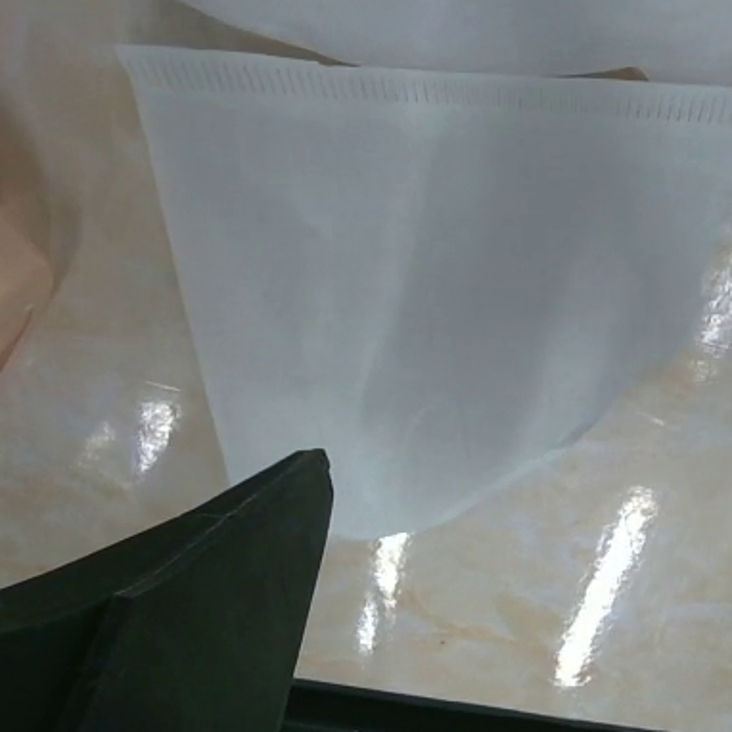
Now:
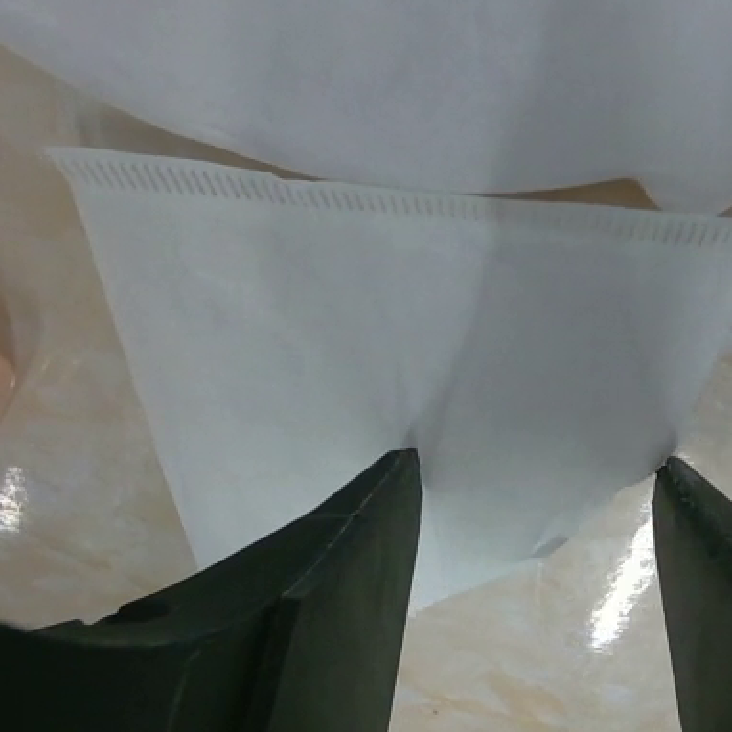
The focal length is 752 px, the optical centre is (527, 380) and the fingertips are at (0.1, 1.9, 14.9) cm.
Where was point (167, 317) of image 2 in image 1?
[207, 217]
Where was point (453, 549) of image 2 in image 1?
[458, 463]
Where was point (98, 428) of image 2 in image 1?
[127, 342]
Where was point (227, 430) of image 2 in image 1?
[257, 335]
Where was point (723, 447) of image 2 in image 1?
[718, 335]
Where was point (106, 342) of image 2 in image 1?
[141, 248]
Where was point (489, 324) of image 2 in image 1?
[509, 213]
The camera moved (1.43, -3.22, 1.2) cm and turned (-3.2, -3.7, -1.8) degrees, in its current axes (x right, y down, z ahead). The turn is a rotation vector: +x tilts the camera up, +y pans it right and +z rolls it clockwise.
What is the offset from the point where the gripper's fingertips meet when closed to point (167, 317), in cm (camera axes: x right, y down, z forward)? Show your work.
Match in image 1: (207, 217)
Lens distortion: small
With the camera's turn undone = (207, 217) rotated by (3.2, 3.7, 1.8) degrees = (265, 168)
Shift in y = 168 - 317 = -149 px
Pixels from centre = 168 - 380 = -212 px
Depth = (focal length * move down - pixels from centre * move ahead) / shift = (752 * (-3.22) - (-212) * 1.2) / (-149) = (-2421.44 - (-254.4)) / (-149) = -2167.04 / (-149) = 14.5 cm
Right of the camera = (x - centre x) * depth / focal length = (167 - 527) * 14.5 / 752 = -6.9 cm
Down from the camera = (y - centre y) * depth / focal length = (317 - 380) * 14.5 / 752 = -1.2 cm
Offset = (right, down, depth) - fingertips = (-6.9, -1.2, 14.5) - (0.1, 1.9, 14.9) = (-7.0, -3.1, -0.4) cm
Between the fingers? no
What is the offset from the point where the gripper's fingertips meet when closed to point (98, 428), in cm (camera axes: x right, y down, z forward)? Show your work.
Match in image 1: (127, 342)
Lens distortion: small
With the camera's turn undone = (127, 342) rotated by (3.2, 3.7, 1.8) degrees = (188, 290)
Shift in y = 290 - 428 = -138 px
Pixels from centre = 290 - 380 = -90 px
Depth = (focal length * move down - pixels from centre * move ahead) / shift = (752 * (-3.22) - (-90) * 1.2) / (-138) = (-2421.44 - (-108)) / (-138) = -2313.44 / (-138) = 16.8 cm
Right of the camera = (x - centre x) * depth / focal length = (98 - 527) * 16.8 / 752 = -9.6 cm
Down from the camera = (y - centre y) * depth / focal length = (428 - 380) * 16.8 / 752 = 1.1 cm
Offset = (right, down, depth) - fingertips = (-9.6, 1.1, 16.8) - (0.1, 1.9, 14.9) = (-9.7, -0.8, 1.9) cm
Between the fingers? no
